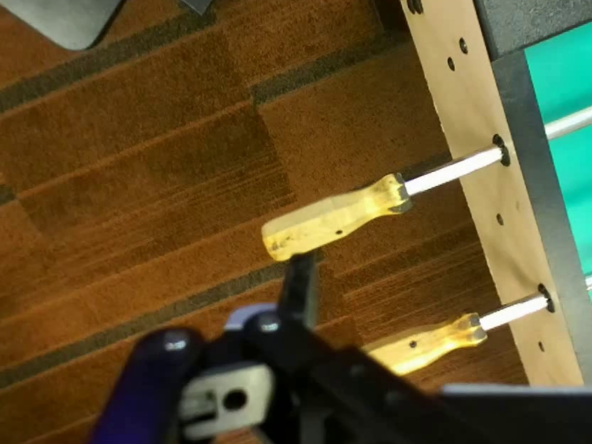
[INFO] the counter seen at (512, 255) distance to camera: 55.2 cm
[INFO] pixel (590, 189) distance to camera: 51.9 cm
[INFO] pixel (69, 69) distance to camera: 116.5 cm
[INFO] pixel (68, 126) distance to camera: 120.2 cm
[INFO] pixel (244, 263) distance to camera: 128.5 cm
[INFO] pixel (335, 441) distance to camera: 10.0 cm
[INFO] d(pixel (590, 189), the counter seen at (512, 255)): 10.7 cm
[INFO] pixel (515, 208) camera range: 48.6 cm
